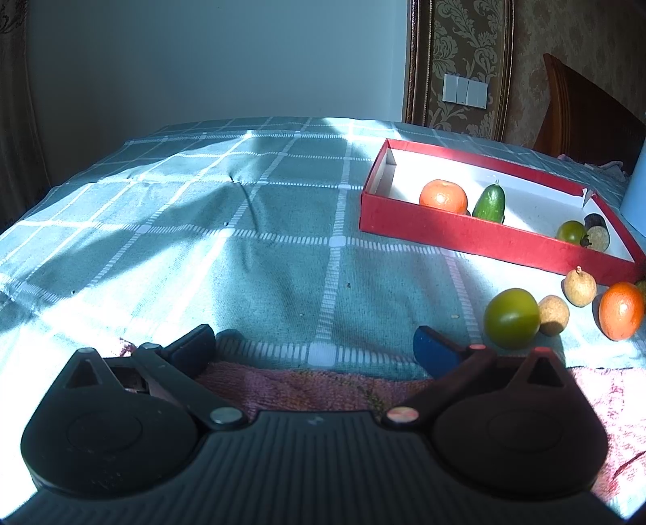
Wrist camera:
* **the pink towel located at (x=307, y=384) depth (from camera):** 118 mm
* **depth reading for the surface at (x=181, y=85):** 712 mm
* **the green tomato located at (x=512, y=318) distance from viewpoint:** 133 mm
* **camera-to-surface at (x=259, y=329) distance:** 159 mm
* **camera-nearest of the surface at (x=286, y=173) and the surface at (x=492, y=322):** the surface at (x=492, y=322)
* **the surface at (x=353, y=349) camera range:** 145 mm
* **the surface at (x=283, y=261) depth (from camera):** 210 mm
